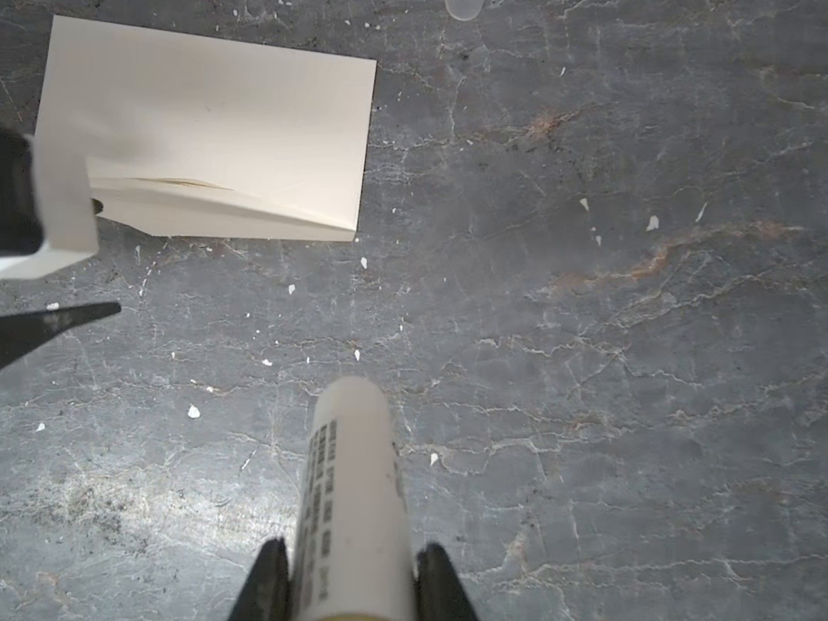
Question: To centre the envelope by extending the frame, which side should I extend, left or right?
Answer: left

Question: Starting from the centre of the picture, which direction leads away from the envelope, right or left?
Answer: right

